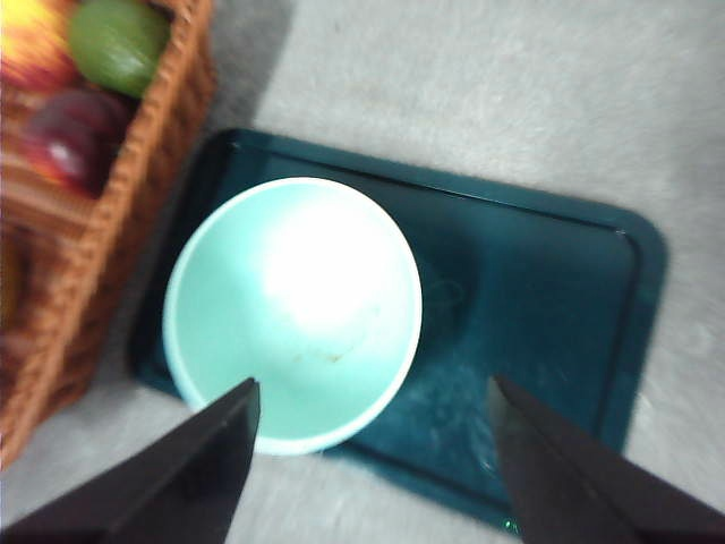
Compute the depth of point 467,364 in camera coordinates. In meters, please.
Point 467,364 sits about 0.259 meters away.
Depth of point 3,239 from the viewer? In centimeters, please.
Its depth is about 30.6 centimeters.
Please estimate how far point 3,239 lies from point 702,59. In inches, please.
roughly 15.9 inches
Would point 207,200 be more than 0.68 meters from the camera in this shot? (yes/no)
no
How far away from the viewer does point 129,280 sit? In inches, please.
12.5 inches.
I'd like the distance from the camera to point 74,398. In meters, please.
Close to 0.300 meters.
